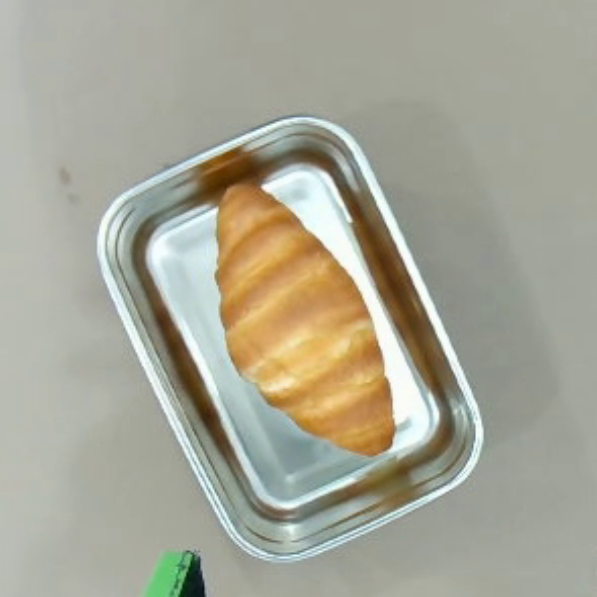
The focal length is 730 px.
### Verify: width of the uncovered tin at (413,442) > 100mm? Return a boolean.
true

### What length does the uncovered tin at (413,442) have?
203mm

